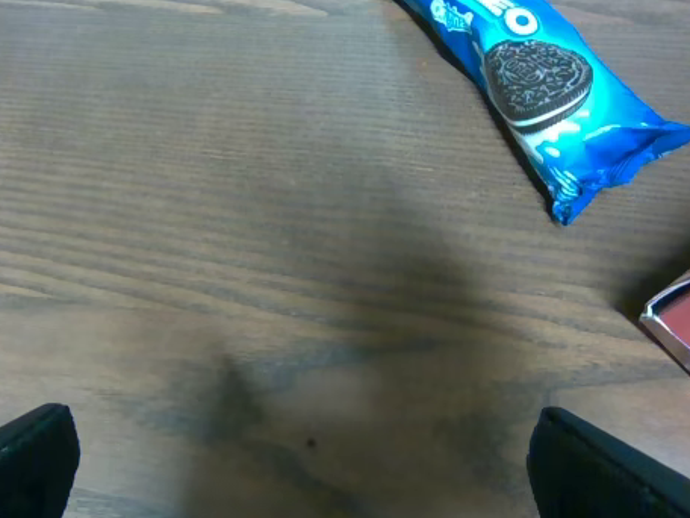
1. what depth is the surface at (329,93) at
about 24.3 cm
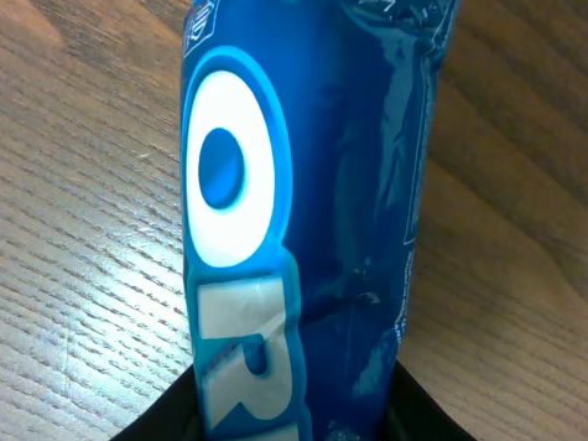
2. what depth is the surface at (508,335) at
about 10.8 cm
